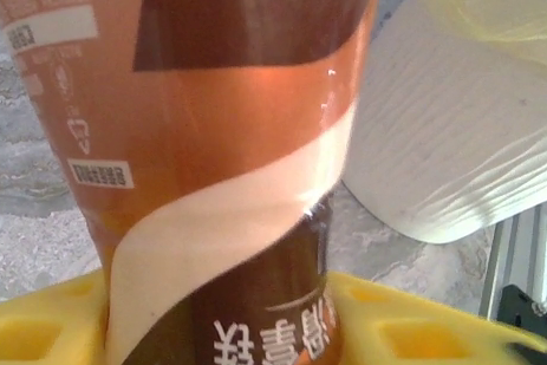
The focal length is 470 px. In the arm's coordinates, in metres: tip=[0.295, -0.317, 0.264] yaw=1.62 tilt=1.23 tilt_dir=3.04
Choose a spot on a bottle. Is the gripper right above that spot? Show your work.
Bottle: pixel (221, 135)
Where the gripper would land: (221, 297)
Offset right in the image ≈ -0.020 m
Offset up in the image ≈ -0.002 m
Image right, in the arm's axes = (cos(yaw), sin(yaw)) = (cos(1.62), sin(1.62)) = (-0.049, 0.999)
Image up, in the arm's axes = (-sin(yaw), cos(yaw)) = (-0.999, -0.049)
Move = offset right · image right + offset up · image up = -0.020 · (-0.049, 0.999) + (-0.002) · (-0.999, -0.049) = (0.003, -0.020) m
Goal = tip + move = (0.295, -0.317) + (0.003, -0.020) = (0.298, -0.337) m
Length of the move = √(0.003² + (-0.020)²) = 0.02022 m
Lined up (within 0.02 m)? 0.02022 ≥ 0.02, so no
